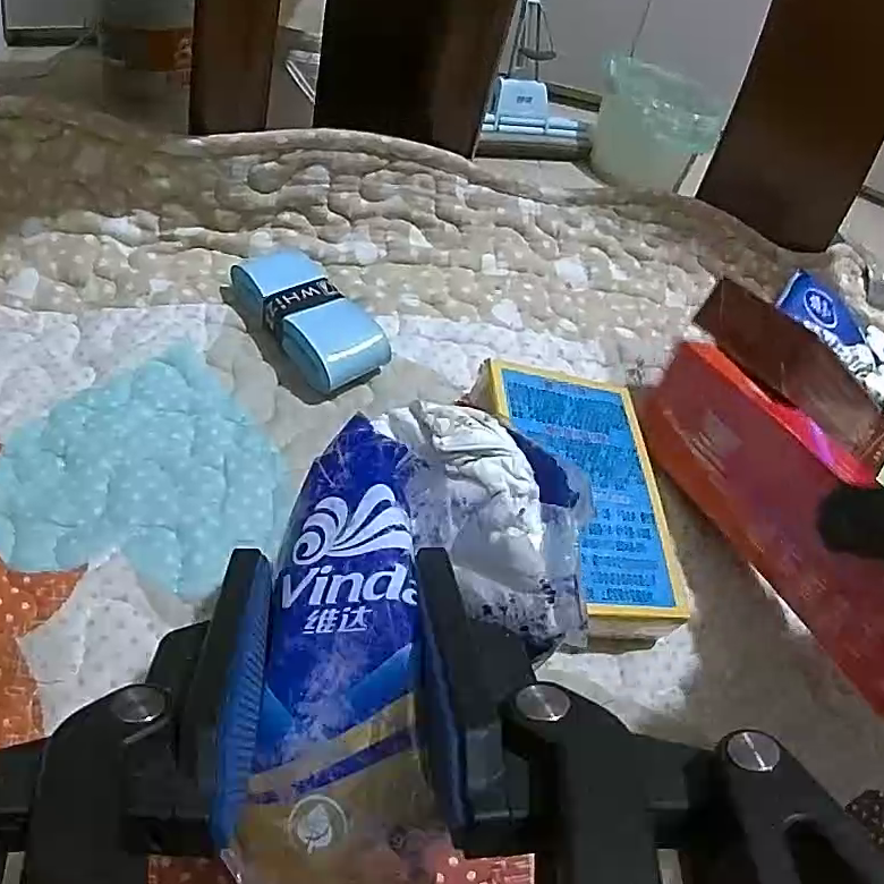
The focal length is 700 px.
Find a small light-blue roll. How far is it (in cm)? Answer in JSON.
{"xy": [286, 294], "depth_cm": 23.7}
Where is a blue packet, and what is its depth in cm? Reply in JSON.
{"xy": [330, 819], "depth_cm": 8.9}
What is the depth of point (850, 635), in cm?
14.8
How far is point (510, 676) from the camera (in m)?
0.085
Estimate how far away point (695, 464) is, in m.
0.203
